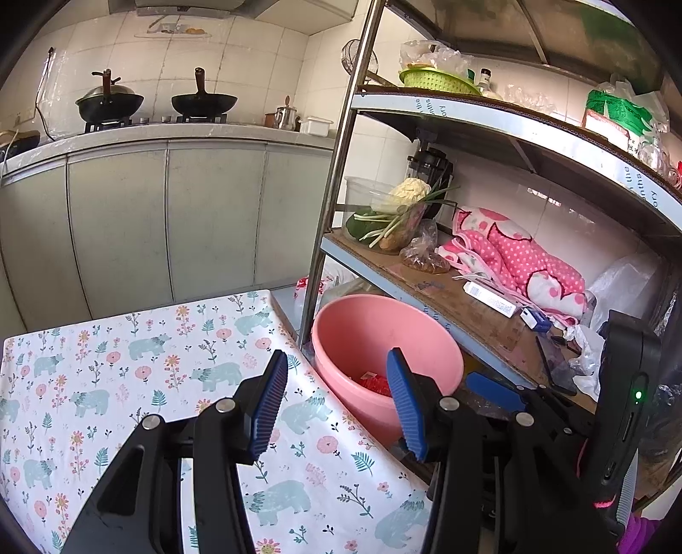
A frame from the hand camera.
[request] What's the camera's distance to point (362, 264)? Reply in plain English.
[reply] Looking through the camera, point (362, 264) is about 0.621 meters away.
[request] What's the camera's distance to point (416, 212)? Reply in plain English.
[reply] Looking through the camera, point (416, 212) is about 0.618 meters away.
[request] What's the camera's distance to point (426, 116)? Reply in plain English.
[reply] Looking through the camera, point (426, 116) is about 0.420 meters away.
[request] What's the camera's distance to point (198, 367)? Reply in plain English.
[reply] Looking through the camera, point (198, 367) is about 0.291 meters away.
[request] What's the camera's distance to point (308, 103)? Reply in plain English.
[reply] Looking through the camera, point (308, 103) is about 1.243 meters away.
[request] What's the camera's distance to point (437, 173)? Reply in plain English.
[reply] Looking through the camera, point (437, 173) is about 0.647 meters away.
